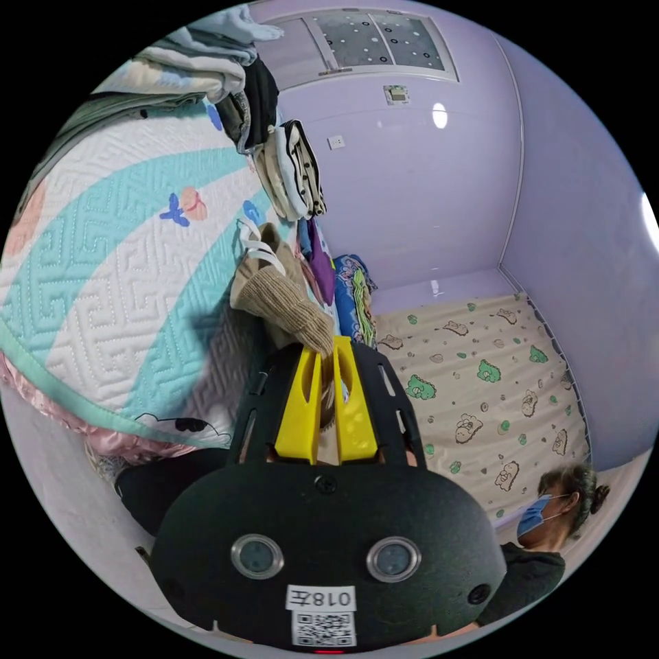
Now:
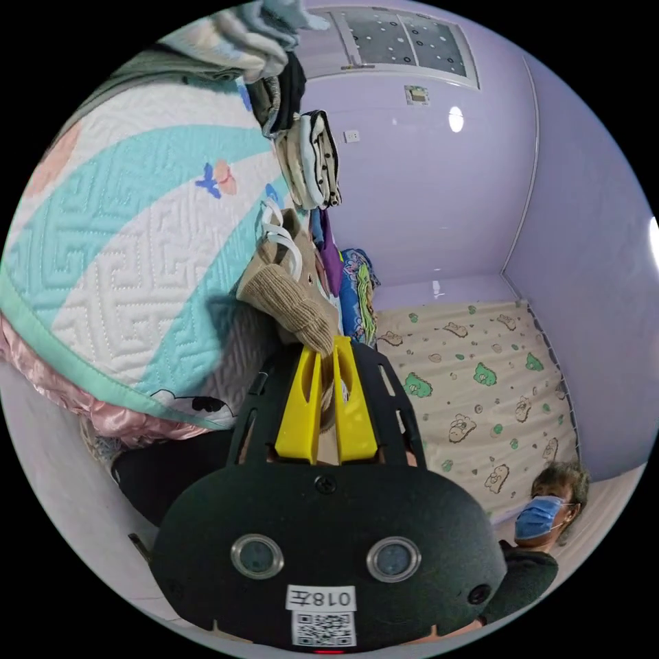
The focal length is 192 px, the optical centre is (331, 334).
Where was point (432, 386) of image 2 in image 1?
[435, 387]
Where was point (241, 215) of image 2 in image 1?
[214, 238]
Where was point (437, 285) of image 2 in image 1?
[436, 285]
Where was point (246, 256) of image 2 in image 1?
[222, 277]
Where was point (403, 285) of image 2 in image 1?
[400, 288]
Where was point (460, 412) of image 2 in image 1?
[466, 411]
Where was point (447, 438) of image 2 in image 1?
[453, 439]
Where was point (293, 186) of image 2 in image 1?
[275, 199]
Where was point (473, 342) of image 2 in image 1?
[474, 339]
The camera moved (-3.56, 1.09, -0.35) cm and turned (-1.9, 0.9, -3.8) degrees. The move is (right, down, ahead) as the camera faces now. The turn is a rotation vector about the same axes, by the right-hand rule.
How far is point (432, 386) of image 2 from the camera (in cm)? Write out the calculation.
Match in image 1: (435, 387)
Lens distortion: too large to triangulate
Depth: about 149.6 cm
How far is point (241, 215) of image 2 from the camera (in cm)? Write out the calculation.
Match in image 1: (214, 238)
Lens distortion: too large to triangulate
Depth: about 22.4 cm
